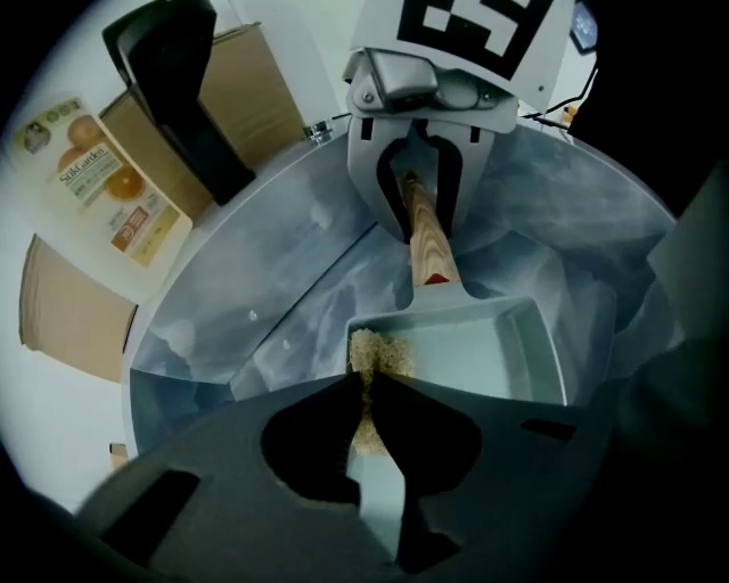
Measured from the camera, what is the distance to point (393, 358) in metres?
0.121

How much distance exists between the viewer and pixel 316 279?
8.62 inches

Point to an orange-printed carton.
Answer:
(108, 181)

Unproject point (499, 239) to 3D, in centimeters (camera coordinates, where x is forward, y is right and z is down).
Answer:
(17.6, 16.5, -6.1)

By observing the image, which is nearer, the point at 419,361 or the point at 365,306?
the point at 419,361

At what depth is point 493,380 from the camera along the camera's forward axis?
0.375ft

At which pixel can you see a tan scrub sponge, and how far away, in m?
[383, 353], 0.121 m

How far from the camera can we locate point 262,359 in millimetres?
193

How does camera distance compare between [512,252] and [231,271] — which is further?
[512,252]

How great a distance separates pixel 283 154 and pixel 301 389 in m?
0.234

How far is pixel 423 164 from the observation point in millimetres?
188

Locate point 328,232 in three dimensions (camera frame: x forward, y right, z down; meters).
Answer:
(0.193, -0.043, -0.066)

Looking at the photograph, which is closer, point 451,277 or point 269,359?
point 451,277

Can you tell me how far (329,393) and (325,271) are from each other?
0.171 meters

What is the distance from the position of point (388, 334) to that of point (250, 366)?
0.188 meters

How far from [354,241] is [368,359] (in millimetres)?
166

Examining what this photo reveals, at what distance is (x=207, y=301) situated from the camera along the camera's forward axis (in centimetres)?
12.5

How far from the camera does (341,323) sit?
18.7 cm

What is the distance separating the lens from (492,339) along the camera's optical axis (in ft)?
0.427
